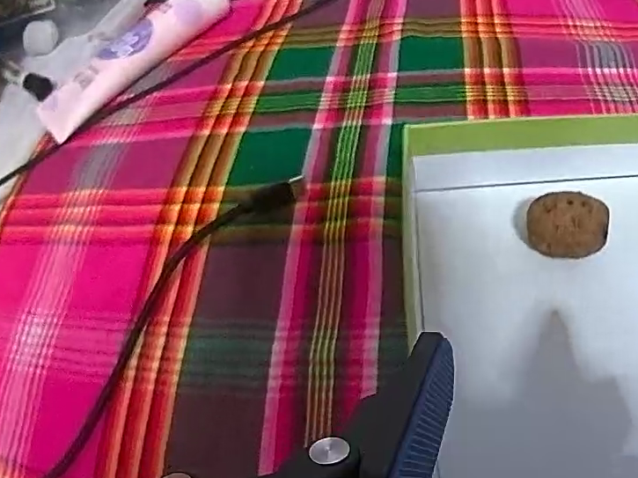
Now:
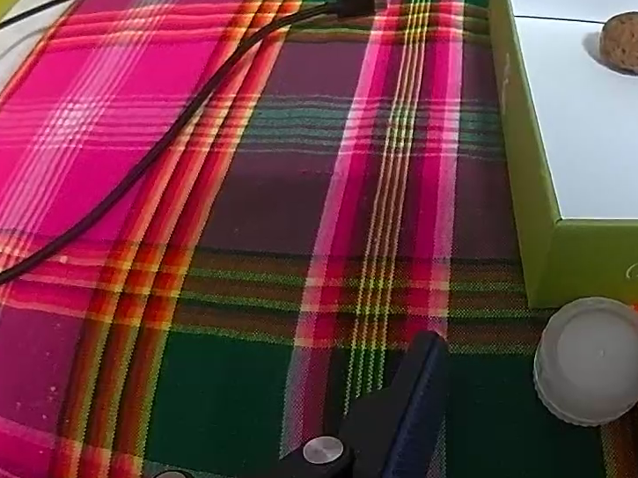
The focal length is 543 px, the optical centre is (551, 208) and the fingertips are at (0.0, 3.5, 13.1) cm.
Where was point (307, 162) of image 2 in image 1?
[239, 407]
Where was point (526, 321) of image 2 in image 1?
out of view
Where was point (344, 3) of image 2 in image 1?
[257, 200]
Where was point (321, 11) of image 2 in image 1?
[238, 212]
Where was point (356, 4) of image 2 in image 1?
[272, 198]
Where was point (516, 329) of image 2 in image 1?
out of view
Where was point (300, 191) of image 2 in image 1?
[236, 442]
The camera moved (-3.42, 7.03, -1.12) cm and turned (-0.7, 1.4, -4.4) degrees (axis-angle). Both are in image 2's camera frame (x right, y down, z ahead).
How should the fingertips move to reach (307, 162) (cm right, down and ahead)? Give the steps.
Match in image 1: (239, 407)
Lens distortion: too large to triangulate
Estimated depth ~ 15.9 cm
Right of the camera ~ -7.7 cm
Down from the camera ~ -1.4 cm
Offset = (right, down, depth) - fingertips = (-7.7, -1.4, 15.9) - (0.0, 3.5, 13.1) = (-7.7, -4.9, 2.8) cm
Between the fingers? no
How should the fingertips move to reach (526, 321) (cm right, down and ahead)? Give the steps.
Match in image 1: out of view, so can't triangulate
Estimated depth ~ 13.8 cm
Right of the camera = (x - centre x) * depth / focal length = (526 - 551) * 13.8 / 543 = -0.6 cm
Down from the camera = (y - centre y) * depth / focal length = (321 - 208) * 13.8 / 543 = 2.9 cm
Offset = (right, down, depth) - fingertips = (-0.6, 2.9, 13.8) - (0.0, 3.5, 13.1) = (-0.6, -0.6, 0.7) cm
Between the fingers? maybe
